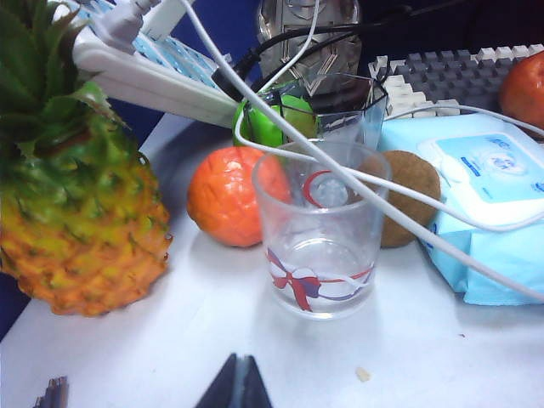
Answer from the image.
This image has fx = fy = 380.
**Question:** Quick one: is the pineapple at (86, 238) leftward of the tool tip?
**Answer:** yep

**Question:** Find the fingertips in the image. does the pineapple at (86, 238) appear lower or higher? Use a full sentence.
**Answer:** The pineapple at (86, 238) is higher in the image.

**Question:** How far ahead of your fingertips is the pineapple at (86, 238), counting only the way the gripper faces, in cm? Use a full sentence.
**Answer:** For the fingertips to be even with the pineapple at (86, 238), the arm must advance 11.8 cm.

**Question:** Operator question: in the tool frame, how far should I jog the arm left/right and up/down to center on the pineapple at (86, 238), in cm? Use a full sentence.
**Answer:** The alignment correction needed for the pineapple at (86, 238) in the gripper frame is 10.1 cm to the left and 4.4 cm down.

